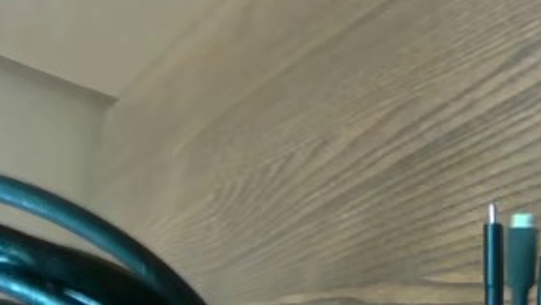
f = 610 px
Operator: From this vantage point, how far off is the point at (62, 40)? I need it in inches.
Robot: Maybe 35.2 inches.
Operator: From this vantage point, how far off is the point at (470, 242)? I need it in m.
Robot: Maybe 0.320 meters.
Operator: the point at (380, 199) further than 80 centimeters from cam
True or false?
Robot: false
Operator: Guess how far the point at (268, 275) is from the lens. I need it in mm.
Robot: The point at (268, 275) sits about 486 millimeters away.
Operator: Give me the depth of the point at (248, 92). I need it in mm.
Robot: Looks like 614 millimeters.
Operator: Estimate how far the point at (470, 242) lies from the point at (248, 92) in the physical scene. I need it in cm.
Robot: approx 33.8 centimeters
